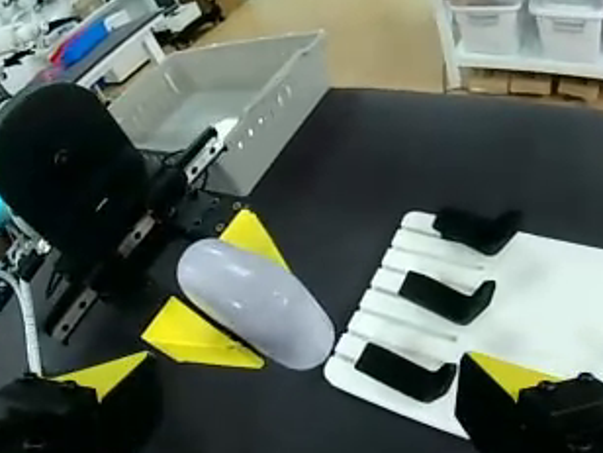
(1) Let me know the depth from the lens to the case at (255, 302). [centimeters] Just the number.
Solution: 12
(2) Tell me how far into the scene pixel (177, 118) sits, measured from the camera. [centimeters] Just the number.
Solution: 66
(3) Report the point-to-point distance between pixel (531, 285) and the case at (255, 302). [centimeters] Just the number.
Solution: 23
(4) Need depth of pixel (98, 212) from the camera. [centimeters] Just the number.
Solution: 19
